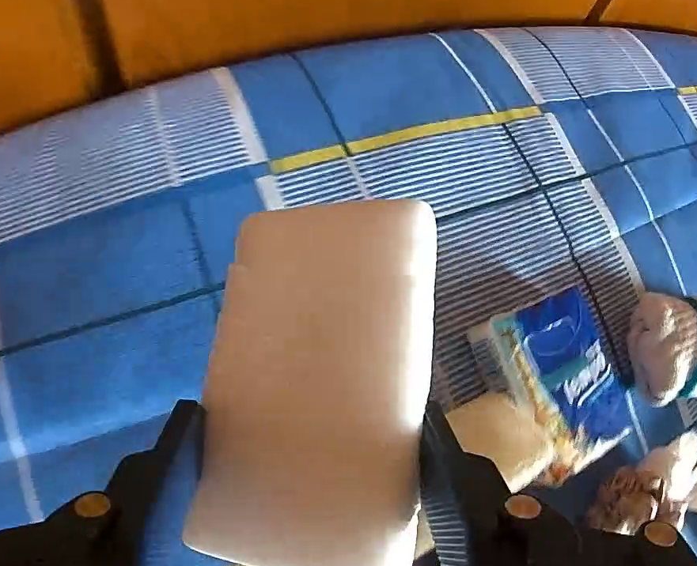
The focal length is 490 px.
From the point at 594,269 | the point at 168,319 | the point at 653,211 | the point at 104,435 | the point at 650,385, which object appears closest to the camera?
the point at 104,435

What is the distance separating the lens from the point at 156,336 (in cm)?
18.3

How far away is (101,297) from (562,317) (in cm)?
19.7

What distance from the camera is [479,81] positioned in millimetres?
267

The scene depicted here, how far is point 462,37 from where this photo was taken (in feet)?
0.92

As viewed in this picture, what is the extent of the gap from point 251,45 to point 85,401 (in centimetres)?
20.0

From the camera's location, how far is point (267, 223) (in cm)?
14.2

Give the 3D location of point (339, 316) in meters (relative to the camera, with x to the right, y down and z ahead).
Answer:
(-0.002, 0.008, 0.123)

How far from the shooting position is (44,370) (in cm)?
16.7

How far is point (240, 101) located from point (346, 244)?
0.453ft

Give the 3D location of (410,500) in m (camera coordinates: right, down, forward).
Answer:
(0.015, 0.049, 0.102)

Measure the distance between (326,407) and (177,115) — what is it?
17.5cm

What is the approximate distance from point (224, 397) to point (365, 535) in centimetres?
5.1

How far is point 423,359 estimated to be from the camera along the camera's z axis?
4.59 inches

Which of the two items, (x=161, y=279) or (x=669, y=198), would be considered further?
(x=669, y=198)

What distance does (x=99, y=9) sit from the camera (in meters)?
0.17

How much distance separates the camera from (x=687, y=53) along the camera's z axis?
358mm

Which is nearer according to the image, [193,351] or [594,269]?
[193,351]

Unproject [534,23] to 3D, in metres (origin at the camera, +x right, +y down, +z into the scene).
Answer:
(0.146, -0.197, 0.315)

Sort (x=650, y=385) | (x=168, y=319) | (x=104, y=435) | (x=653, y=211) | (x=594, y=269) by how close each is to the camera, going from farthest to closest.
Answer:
(x=653, y=211) > (x=594, y=269) > (x=650, y=385) > (x=168, y=319) > (x=104, y=435)

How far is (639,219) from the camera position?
258 millimetres

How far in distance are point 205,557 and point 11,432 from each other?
3.68 inches

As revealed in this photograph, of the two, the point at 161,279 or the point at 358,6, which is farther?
the point at 358,6
